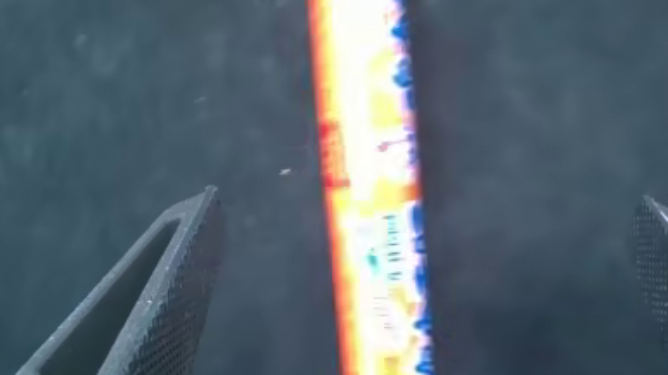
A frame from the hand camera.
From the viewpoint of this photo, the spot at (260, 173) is 20 centimeters away.
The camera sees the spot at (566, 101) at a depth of 19 centimeters.
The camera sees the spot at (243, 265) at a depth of 20 centimeters.
